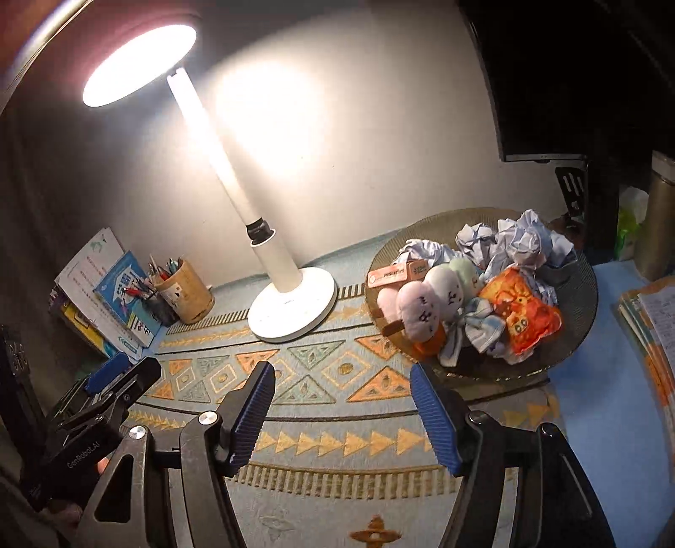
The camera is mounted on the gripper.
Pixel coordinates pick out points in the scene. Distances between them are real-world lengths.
Measured point to point, the spot at pixel (307, 170) and the spot at pixel (472, 239) are 27 cm apart.
From the viewpoint of this photo, the spot at pixel (225, 222) is 44 cm away.
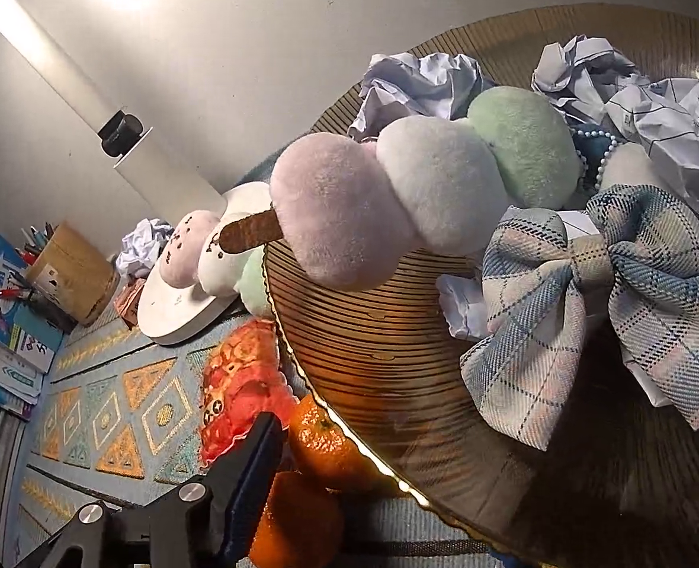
Measured point to point, the spot at pixel (515, 421) and the spot at pixel (151, 211) are 43 cm apart.
From the viewpoint of this photo, the spot at pixel (438, 276) is 13 cm away.
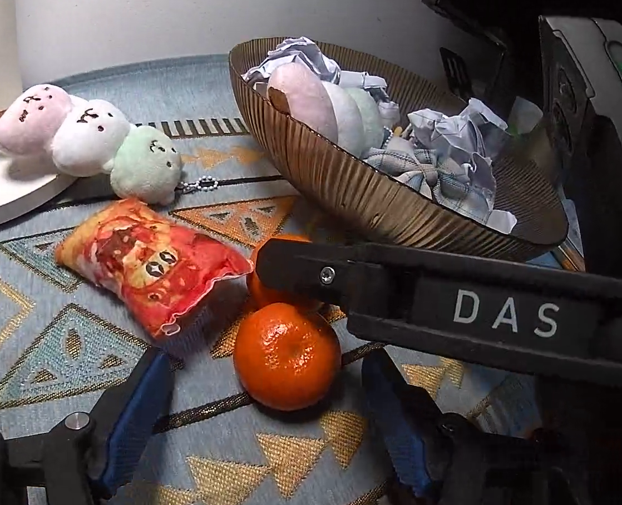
Measured point to point, the spot at pixel (516, 239) and the spot at pixel (6, 302) are 23 cm apart.
From the viewpoint of this photo, the spot at pixel (6, 302) is 11 cm away.
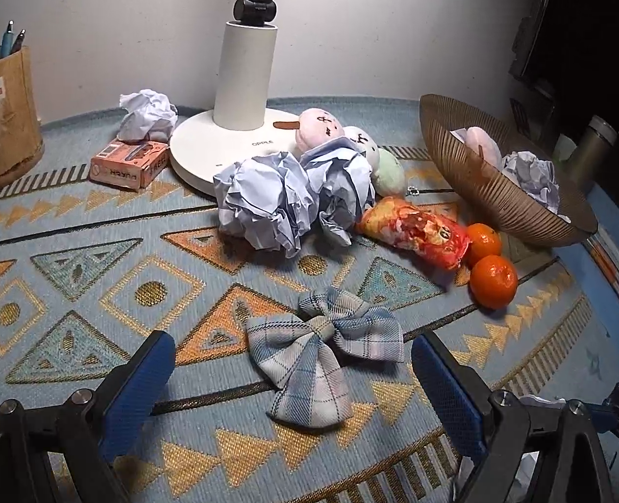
Measured point to point, the spot at pixel (418, 178) and the spot at pixel (179, 162) are 24 cm apart.
From the viewpoint of this photo, the spot at pixel (506, 178) is 20 cm away.
